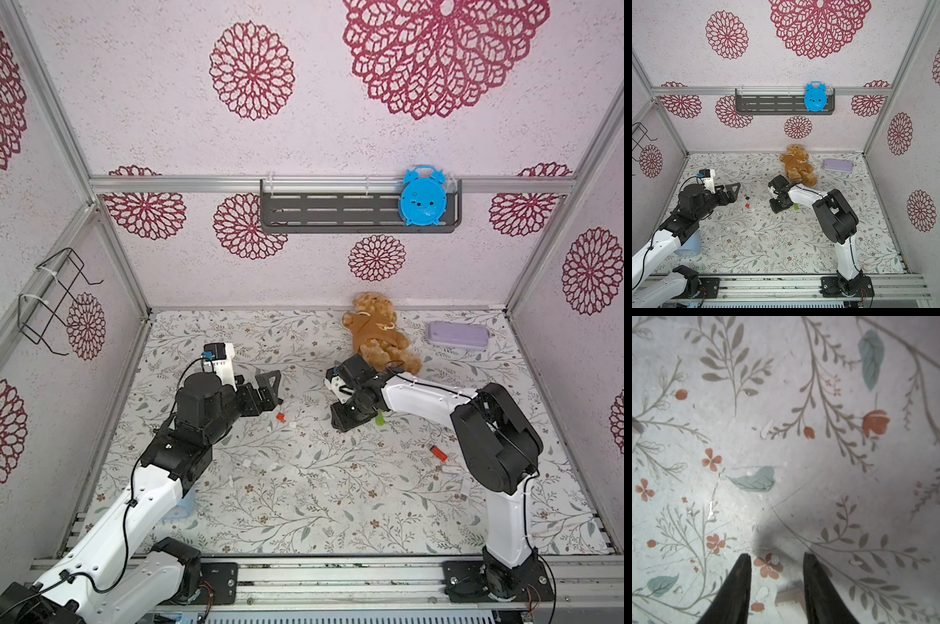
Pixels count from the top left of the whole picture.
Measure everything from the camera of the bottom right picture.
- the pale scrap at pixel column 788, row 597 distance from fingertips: 2.6cm
